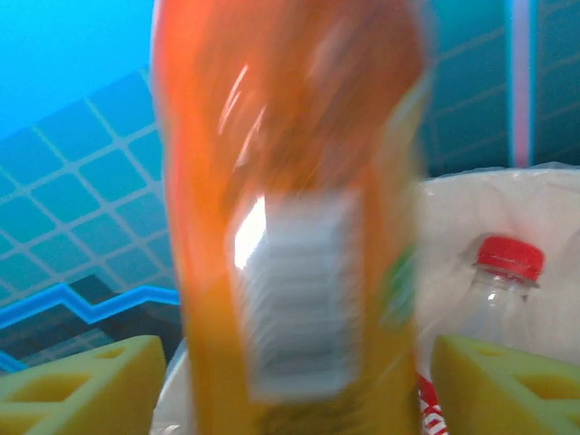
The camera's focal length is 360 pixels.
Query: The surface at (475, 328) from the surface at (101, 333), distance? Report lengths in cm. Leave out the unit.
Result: 30.3
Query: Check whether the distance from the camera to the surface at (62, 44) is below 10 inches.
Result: yep
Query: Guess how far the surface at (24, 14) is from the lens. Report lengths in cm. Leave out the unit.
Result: 17.5
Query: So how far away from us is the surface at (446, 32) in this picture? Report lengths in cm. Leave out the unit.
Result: 20.2
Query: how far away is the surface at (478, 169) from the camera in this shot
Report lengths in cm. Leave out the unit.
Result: 26.1
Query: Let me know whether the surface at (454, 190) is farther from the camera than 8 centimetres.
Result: yep
